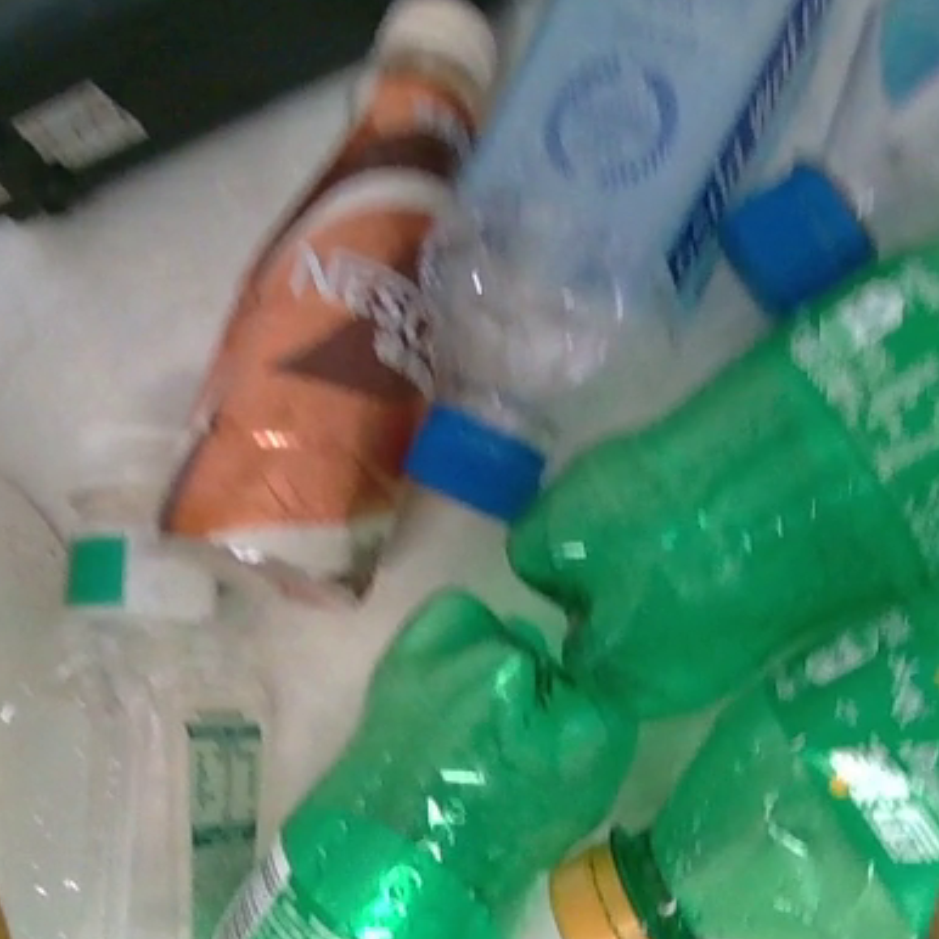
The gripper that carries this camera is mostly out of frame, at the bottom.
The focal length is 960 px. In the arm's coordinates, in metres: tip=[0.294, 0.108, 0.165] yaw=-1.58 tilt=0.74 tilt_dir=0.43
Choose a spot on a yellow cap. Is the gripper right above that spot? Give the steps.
Yellow cap: pixel (604, 920)
Spot straight below the gripper: (660, 843)
Error right in the picture ≈ -0.012 m
Error up in the picture ≈ -0.014 m
Picture right, in the arm's axes = (cos(yaw), sin(yaw)) = (cos(-1.58), sin(-1.58)) = (-0.009, -1.000)
Picture up, in the arm's axes = (-sin(yaw), cos(yaw)) = (1.000, -0.009)
Move = error right * picture right + error up * picture up = -0.012 * (-0.009, -1.000) + (-0.014) * (1.000, -0.009) = (-0.014, 0.012) m
Target = tip + move = (0.294, 0.108) + (-0.014, 0.012) = (0.280, 0.120) m
Length of the move = sqrt((-0.014)^2 + 0.012^2) = 0.018 m
Lined up (within 0.02 m)? 0.018 < 0.02, so yes
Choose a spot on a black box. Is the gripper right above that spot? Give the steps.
Black box: pixel (49, 79)
Spot straight below the gripper: (660, 843)
Error right in the picture ≈ -0.158 m
Error up in the picture ≈ 0.208 m
Picture right, in the arm's axes = (cos(yaw), sin(yaw)) = (cos(-1.58), sin(-1.58)) = (-0.009, -1.000)
Picture up, in the arm's axes = (-sin(yaw), cos(yaw)) = (1.000, -0.009)
Move = error right * picture right + error up * picture up = -0.158 * (-0.009, -1.000) + 0.208 * (1.000, -0.009) = (0.209, 0.156) m
Target = tip + move = (0.294, 0.108) + (0.209, 0.156) = (0.503, 0.264) m
Length of the move = sqrt(0.209^2 + 0.156^2) = 0.261 m
Lined up (within 0.02 m)? 0.261 >= 0.02, so no
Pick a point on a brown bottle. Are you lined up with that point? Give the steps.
Brown bottle: pixel (302, 370)
Spot straight below the gripper: (660, 843)
Error right in the picture ≈ -0.073 m
Error up in the picture ≈ 0.105 m
Picture right, in the arm's axes = (cos(yaw), sin(yaw)) = (cos(-1.58), sin(-1.58)) = (-0.009, -1.000)
Picture up, in the arm's axes = (-sin(yaw), cos(yaw)) = (1.000, -0.009)
Move = error right * picture right + error up * picture up = -0.073 * (-0.009, -1.000) + 0.105 * (1.000, -0.009) = (0.106, 0.072) m
Target = tip + move = (0.294, 0.108) + (0.106, 0.072) = (0.400, 0.180) m
Length of the move = sqrt(0.106^2 + 0.072^2) = 0.128 m
Lined up (within 0.02 m)? 0.128 >= 0.02, so no
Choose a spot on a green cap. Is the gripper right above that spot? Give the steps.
Green cap: pixel (100, 572)
Spot straight below the gripper: (660, 843)
Error right in the picture ≈ -0.141 m
Error up in the picture ≈ 0.066 m
Picture right, in the arm's axes = (cos(yaw), sin(yaw)) = (cos(-1.58), sin(-1.58)) = (-0.009, -1.000)
Picture up, in the arm's axes = (-sin(yaw), cos(yaw)) = (1.000, -0.009)
Move = error right * picture right + error up * picture up = -0.141 * (-0.009, -1.000) + 0.066 * (1.000, -0.009) = (0.067, 0.140) m
Target = tip + move = (0.294, 0.108) + (0.067, 0.140) = (0.361, 0.248) m
Length of the move = sqrt(0.067^2 + 0.140^2) = 0.155 m
Lined up (within 0.02 m)? 0.155 >= 0.02, so no
